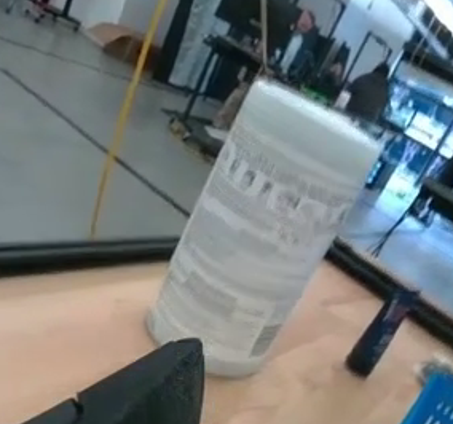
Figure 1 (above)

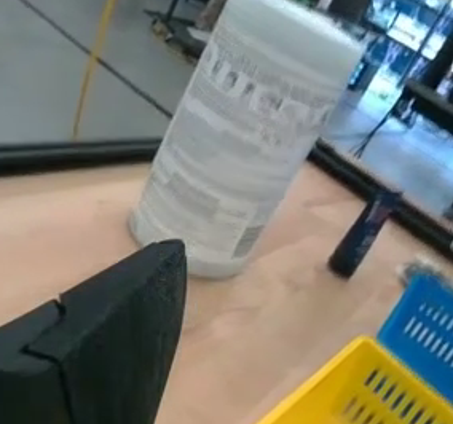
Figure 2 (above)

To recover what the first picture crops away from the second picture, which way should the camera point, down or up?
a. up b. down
b
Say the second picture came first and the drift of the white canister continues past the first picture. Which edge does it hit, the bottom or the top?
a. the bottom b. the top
a
